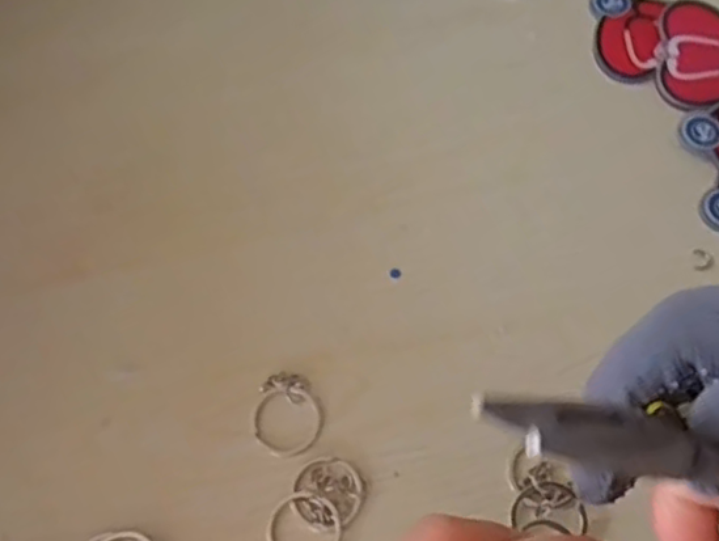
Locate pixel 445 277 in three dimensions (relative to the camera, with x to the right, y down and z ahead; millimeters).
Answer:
(33, 2, 304)

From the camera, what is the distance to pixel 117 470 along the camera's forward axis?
0.887 ft

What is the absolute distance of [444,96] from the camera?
34.1 centimetres

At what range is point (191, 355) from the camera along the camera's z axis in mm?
290

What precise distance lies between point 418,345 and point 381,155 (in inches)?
3.31

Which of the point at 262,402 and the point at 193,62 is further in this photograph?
the point at 193,62

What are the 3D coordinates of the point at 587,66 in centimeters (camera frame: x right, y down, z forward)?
(10.0, -9.0, 34.8)

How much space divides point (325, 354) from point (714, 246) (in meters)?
0.156

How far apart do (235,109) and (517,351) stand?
6.31 inches

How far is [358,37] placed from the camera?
35.8 cm

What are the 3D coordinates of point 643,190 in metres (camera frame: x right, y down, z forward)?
(0.114, -0.032, 0.318)

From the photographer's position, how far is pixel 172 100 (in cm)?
35.0

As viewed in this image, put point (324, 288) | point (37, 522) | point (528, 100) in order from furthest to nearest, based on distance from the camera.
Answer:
point (528, 100)
point (324, 288)
point (37, 522)

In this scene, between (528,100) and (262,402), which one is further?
(528,100)

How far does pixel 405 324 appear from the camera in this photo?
11.63 inches

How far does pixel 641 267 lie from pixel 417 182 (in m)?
0.093

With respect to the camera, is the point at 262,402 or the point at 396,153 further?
the point at 396,153

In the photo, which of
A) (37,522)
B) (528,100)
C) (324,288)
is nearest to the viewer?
(37,522)

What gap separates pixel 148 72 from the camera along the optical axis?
1.172ft

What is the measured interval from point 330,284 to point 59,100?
0.514 ft

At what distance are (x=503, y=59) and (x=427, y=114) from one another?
46 millimetres

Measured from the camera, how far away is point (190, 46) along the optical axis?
36.2 centimetres

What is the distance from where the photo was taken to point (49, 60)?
1.183ft
